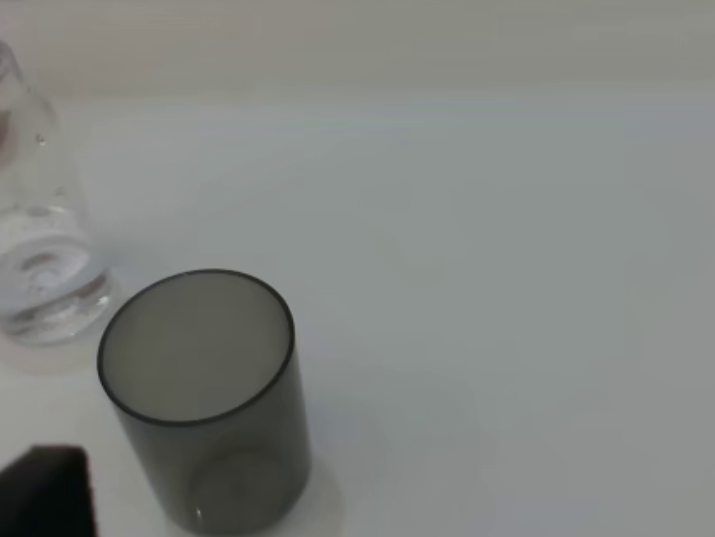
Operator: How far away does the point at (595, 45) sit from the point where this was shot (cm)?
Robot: 60.3 cm.
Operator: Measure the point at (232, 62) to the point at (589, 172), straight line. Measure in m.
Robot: 0.225 m.
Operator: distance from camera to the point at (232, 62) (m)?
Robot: 0.608 m.
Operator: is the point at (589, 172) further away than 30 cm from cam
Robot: Yes.
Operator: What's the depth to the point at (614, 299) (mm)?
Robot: 467 mm.
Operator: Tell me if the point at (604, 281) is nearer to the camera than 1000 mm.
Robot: Yes.
